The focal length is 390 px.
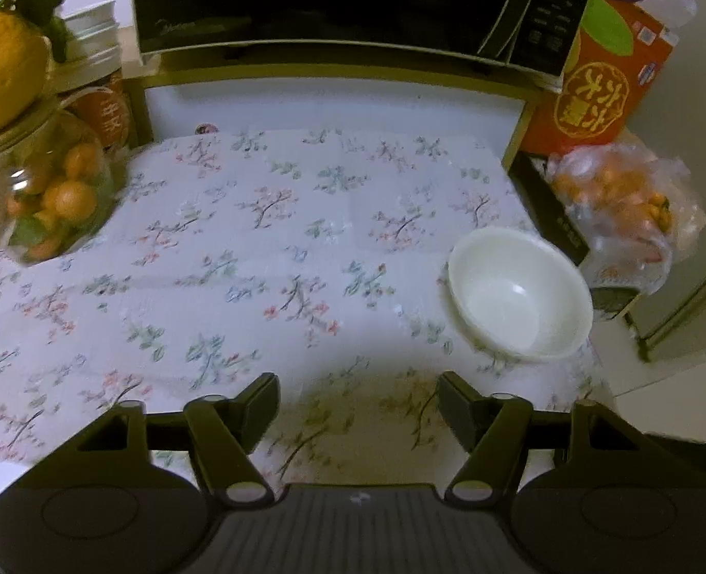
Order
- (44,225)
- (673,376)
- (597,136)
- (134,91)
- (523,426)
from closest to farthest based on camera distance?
(523,426)
(44,225)
(134,91)
(597,136)
(673,376)

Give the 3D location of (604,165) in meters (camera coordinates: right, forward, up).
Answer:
(0.437, 0.537, 0.213)

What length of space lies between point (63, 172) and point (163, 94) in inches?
6.35

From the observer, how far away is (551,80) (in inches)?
15.79

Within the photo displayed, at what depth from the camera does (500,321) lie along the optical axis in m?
0.283

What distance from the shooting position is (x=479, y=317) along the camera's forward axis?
0.283m

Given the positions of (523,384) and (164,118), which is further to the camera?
(164,118)

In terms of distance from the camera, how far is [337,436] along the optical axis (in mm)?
219

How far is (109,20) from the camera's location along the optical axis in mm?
243

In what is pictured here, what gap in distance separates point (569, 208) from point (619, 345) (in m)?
0.378

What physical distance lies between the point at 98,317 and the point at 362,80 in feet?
1.169

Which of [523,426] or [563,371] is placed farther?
[563,371]

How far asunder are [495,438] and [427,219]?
0.292 m

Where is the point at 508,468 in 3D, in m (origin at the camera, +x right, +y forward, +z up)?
(0.030, 0.064, -0.035)

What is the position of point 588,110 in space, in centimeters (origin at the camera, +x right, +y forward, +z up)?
(41.8, 53.4, 31.6)

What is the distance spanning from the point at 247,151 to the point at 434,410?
31.0cm

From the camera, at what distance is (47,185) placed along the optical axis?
24.8 cm

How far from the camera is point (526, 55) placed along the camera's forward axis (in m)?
0.324

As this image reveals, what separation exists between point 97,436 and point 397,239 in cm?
28.3

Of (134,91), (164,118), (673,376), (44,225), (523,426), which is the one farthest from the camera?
(673,376)

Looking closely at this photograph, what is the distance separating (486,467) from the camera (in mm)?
65

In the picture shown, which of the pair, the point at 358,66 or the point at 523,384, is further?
the point at 358,66

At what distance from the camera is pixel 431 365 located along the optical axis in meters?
0.256
